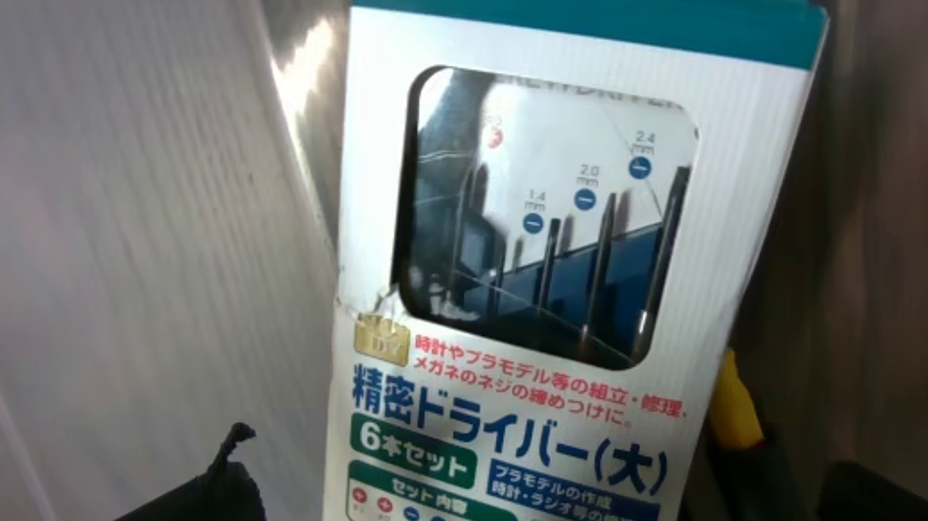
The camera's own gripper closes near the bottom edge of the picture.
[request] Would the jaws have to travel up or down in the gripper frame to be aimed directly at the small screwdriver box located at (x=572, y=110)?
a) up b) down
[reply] a
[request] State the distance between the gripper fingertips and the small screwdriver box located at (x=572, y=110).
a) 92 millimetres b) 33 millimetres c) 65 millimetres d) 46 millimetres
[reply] c
